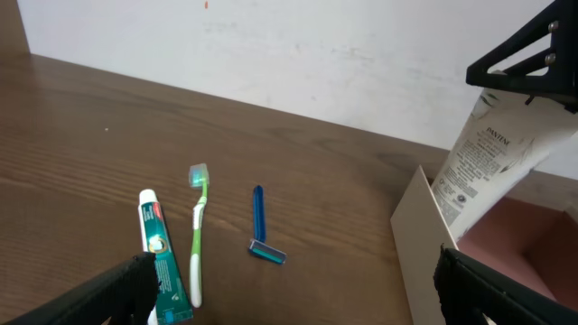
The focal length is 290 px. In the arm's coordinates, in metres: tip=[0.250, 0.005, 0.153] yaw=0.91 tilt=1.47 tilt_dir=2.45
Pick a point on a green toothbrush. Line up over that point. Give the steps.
Green toothbrush: at (197, 172)
Going straight down, the gripper lands: below the picture
Error right in the picture ≈ -0.084 m
Error up in the picture ≈ 0.244 m
Picture right, in the arm's axes = (cos(yaw), sin(yaw)) = (cos(0.91), sin(0.91)) = (0.614, 0.790)
Picture up, in the arm's axes = (-sin(yaw), cos(yaw)) = (-0.790, 0.614)
Move = error right × picture right + error up × picture up = -0.084 × (0.614, 0.790) + 0.244 × (-0.790, 0.614) = (-0.244, 0.083) m
Goal = tip + move = (0.250, 0.005) + (-0.244, 0.083) = (0.006, 0.088) m
Distance to move = √((-0.244)² + 0.083²) = 0.258 m
Lined up to begin with (within 0.02 m)? 0.258 ≥ 0.02, so no
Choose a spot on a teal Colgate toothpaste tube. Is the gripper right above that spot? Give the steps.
Teal Colgate toothpaste tube: at (173, 311)
Going straight down, the gripper lands: below the picture
Error right in the picture ≈ -0.055 m
Error up in the picture ≈ 0.070 m
Picture right, in the arm's axes = (cos(yaw), sin(yaw)) = (cos(0.91), sin(0.91)) = (0.614, 0.790)
Picture up, in the arm's axes = (-sin(yaw), cos(yaw)) = (-0.790, 0.614)
Move = error right × picture right + error up × picture up = -0.055 × (0.614, 0.790) + 0.070 × (-0.790, 0.614) = (-0.089, 0.000) m
Goal = tip + move = (0.250, 0.005) + (-0.089, 0.000) = (0.161, 0.005) m
Distance to move = √((-0.089)² + 0.000²) = 0.089 m
Lined up (within 0.02 m)? 0.089 ≥ 0.02, so no
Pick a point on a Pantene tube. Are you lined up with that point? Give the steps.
Pantene tube: at (517, 127)
Going straight down, the gripper lands: below the picture
Error right in the picture ≈ 0.175 m
Error up in the picture ≈ 0.142 m
Picture right, in the arm's axes = (cos(yaw), sin(yaw)) = (cos(0.91), sin(0.91)) = (0.614, 0.790)
Picture up, in the arm's axes = (-sin(yaw), cos(yaw)) = (-0.790, 0.614)
Move = error right × picture right + error up × picture up = 0.175 × (0.614, 0.790) + 0.142 × (-0.790, 0.614) = (-0.005, 0.225) m
Goal = tip + move = (0.250, 0.005) + (-0.005, 0.225) = (0.245, 0.230) m
Distance to move = √((-0.005)² + 0.225²) = 0.225 m
Lined up (within 0.02 m)? 0.225 ≥ 0.02, so no
